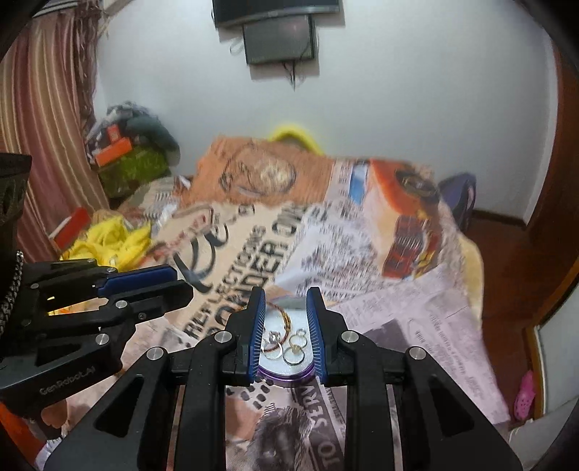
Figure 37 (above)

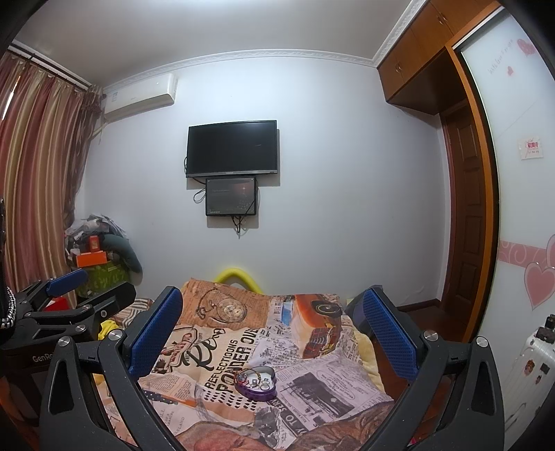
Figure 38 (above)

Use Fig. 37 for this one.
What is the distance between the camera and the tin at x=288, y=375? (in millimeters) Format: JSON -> {"result_mm": 182}
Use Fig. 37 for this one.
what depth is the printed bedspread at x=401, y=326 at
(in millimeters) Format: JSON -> {"result_mm": 223}
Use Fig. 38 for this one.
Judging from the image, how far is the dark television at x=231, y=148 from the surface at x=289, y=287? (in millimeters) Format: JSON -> {"result_mm": 1203}
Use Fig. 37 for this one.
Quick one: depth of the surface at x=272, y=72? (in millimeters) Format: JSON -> {"result_mm": 1058}
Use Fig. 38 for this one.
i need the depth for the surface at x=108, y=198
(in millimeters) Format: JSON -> {"result_mm": 1676}
